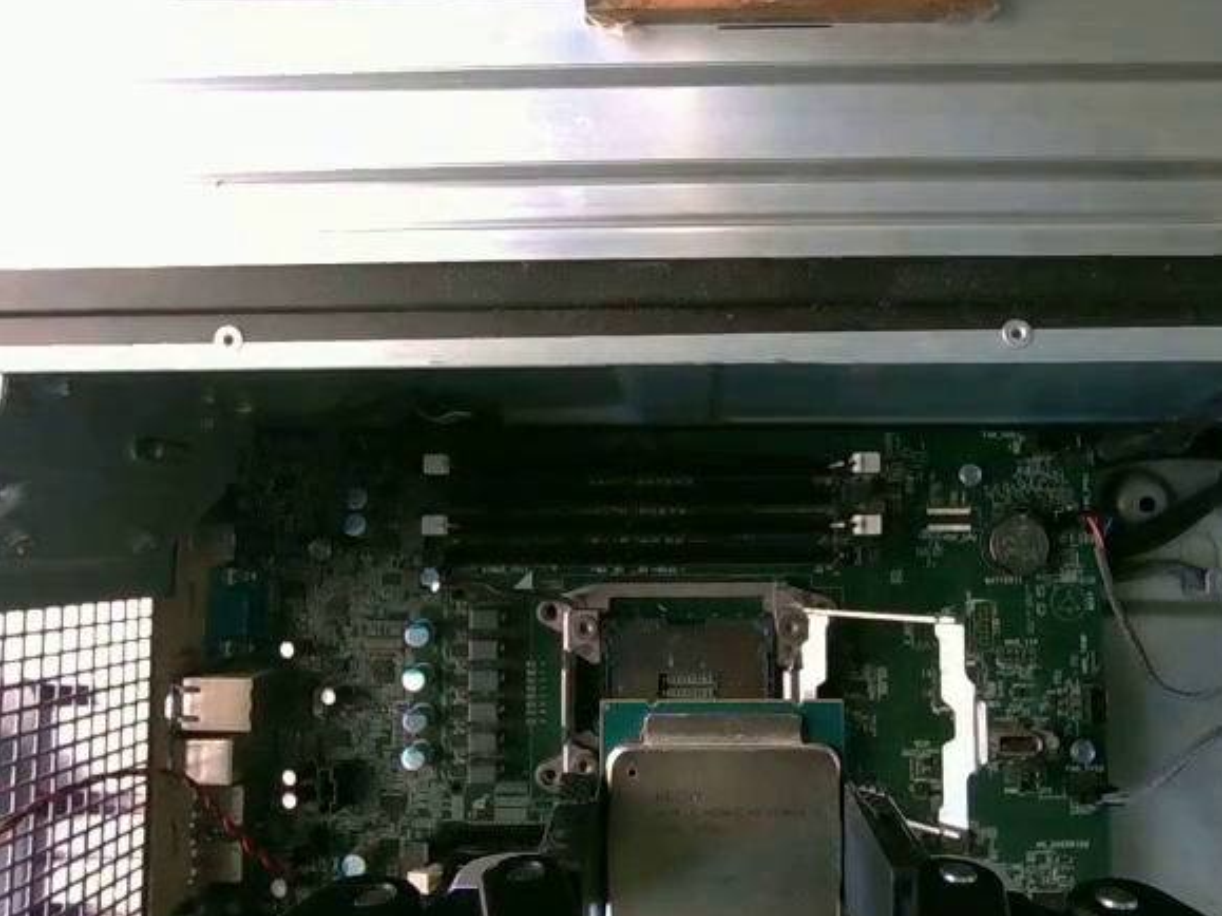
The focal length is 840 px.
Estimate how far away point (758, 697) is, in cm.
28.4
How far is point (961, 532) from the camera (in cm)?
28.9
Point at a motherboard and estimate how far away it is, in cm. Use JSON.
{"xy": [442, 598], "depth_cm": 29.0}
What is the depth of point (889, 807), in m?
0.135
